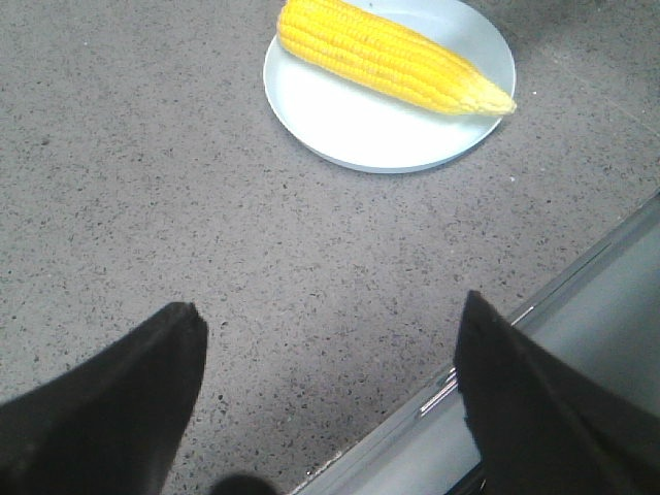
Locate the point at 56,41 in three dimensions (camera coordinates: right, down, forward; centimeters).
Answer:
(-23.2, -15.5, 43.1)

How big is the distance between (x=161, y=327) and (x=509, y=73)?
0.341 meters

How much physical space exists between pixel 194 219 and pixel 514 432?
0.281 meters

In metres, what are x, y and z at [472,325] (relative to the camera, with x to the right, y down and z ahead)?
(0.030, 0.022, 0.109)

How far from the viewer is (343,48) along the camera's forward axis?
357 mm

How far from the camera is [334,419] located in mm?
274

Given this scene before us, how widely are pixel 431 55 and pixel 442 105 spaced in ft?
0.112

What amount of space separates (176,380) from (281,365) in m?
0.195

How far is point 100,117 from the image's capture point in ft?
1.269

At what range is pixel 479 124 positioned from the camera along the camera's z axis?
14.16 inches

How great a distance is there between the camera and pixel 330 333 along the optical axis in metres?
0.297

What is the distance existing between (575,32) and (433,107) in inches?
6.32

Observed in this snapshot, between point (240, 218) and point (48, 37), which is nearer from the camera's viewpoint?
point (240, 218)

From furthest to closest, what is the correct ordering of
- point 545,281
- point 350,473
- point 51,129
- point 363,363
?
point 51,129 > point 545,281 > point 363,363 > point 350,473

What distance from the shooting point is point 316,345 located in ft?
0.966

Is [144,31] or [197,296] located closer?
[197,296]

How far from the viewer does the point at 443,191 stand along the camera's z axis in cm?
34.3

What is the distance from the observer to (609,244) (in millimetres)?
320

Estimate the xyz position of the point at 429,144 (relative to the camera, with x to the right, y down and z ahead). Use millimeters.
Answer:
(70, -56, 357)

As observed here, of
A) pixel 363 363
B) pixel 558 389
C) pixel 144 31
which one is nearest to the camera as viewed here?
pixel 558 389

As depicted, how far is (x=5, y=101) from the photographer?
0.398 meters

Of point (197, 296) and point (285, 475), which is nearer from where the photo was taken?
point (285, 475)

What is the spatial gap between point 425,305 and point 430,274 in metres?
0.021
